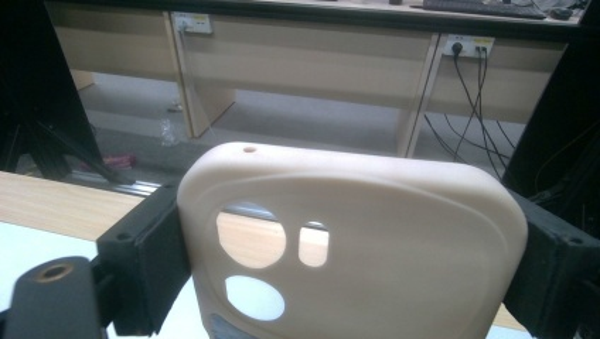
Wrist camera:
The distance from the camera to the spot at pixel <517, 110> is 1.31 m.
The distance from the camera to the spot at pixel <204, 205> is 0.08 m.
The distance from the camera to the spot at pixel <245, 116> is 2.08 m.
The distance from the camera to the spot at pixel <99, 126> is 1.89 m.
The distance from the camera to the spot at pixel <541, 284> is 0.07 m.
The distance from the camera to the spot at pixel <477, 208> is 0.06 m.
